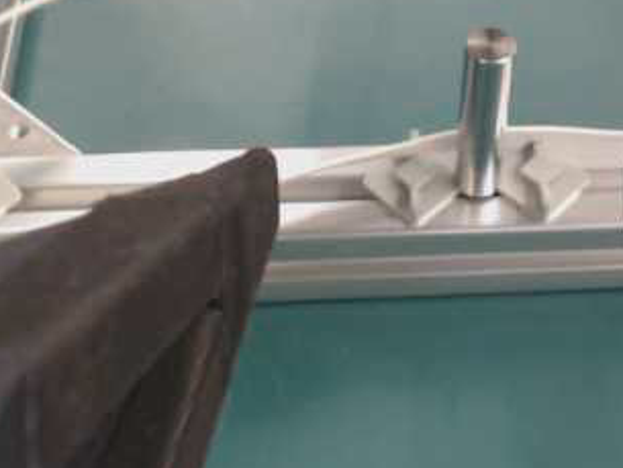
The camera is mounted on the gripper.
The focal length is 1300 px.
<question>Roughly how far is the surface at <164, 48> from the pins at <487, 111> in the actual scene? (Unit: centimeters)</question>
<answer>14.3 cm</answer>
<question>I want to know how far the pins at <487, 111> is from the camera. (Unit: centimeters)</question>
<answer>30.9 cm</answer>
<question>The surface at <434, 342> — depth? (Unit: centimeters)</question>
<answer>34.8 cm</answer>
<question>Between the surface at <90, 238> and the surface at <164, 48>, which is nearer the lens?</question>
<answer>the surface at <90, 238></answer>
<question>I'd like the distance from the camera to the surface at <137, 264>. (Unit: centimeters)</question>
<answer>11.5 cm</answer>
